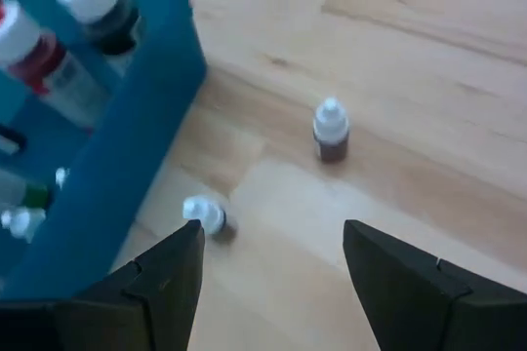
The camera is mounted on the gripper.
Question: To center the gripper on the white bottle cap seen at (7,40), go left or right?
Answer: Left

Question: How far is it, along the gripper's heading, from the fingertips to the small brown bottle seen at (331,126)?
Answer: 6.1 centimeters

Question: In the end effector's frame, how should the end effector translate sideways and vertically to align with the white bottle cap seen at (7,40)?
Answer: 12.8 centimeters left; 6.5 centimeters up

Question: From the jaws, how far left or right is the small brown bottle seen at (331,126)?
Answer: 3.3 centimeters right

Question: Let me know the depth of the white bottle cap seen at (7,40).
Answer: 15.6 centimeters

